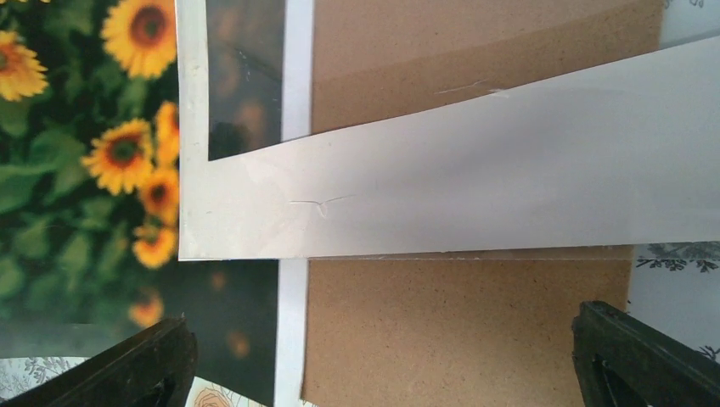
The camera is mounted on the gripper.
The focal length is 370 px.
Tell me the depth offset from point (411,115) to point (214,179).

~5.7 centimeters

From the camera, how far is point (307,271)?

~15.7 centimeters

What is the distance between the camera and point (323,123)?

~15.3 centimeters

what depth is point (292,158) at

~16.1 centimeters

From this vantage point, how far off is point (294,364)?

~16.0 centimeters

